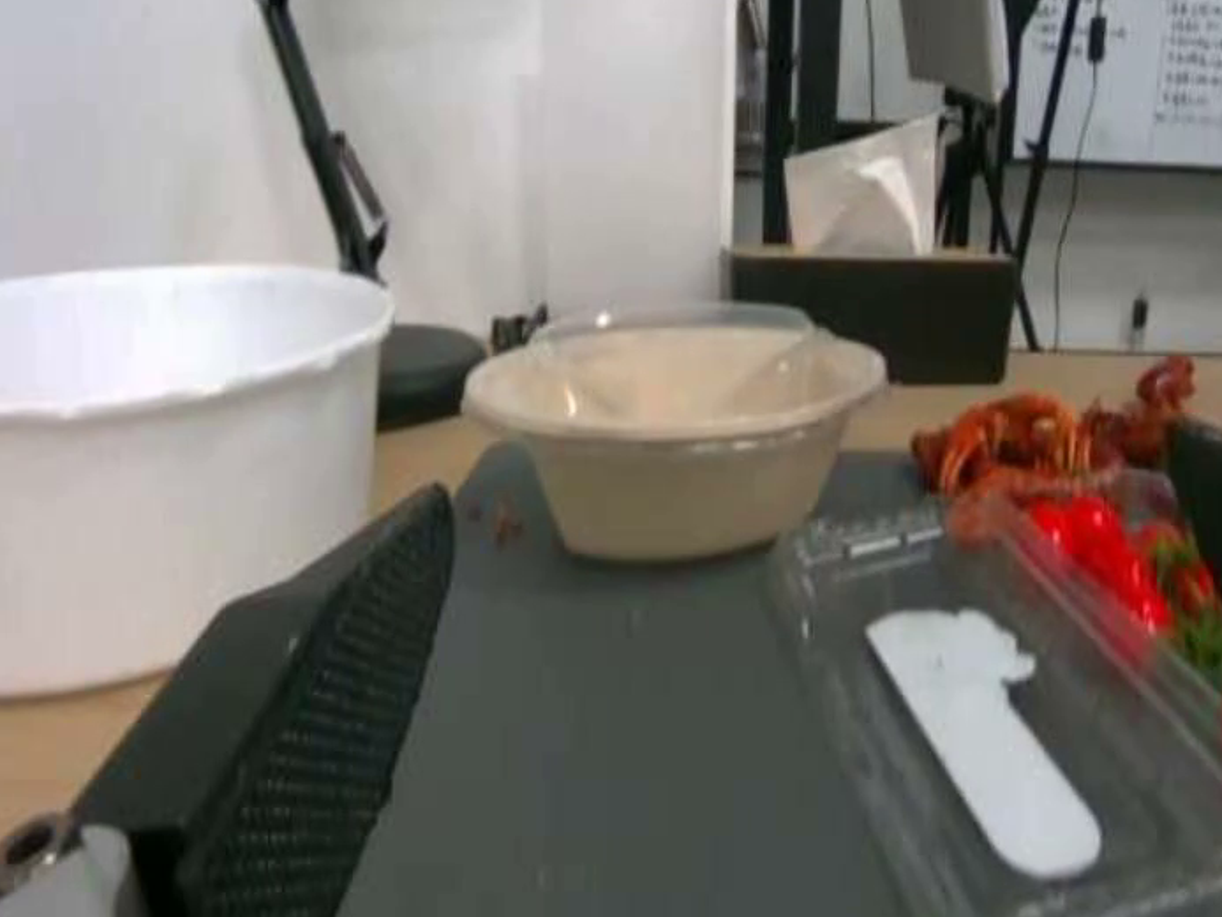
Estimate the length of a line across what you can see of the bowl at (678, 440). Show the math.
Real size ≈ 13.2 cm
Edge pixels: (670, 310), (686, 558)
Size in pixels = √((686 − 670)² + (558 − 310)²) = 249 px
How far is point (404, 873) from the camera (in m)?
0.247
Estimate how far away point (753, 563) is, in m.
0.414
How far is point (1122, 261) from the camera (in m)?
2.818
